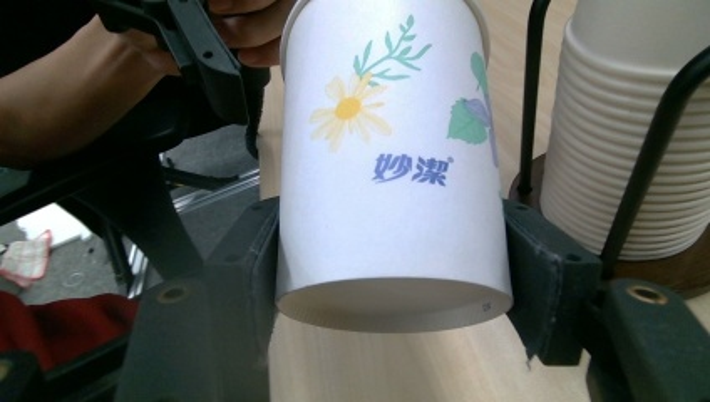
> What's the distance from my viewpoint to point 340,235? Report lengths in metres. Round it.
Its depth is about 0.06 metres.
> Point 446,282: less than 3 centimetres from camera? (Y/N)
N
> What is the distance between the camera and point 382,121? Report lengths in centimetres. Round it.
That's 7 centimetres.
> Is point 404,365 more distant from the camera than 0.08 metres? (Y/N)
Y
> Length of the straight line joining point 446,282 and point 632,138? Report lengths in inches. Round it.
Just about 5 inches.
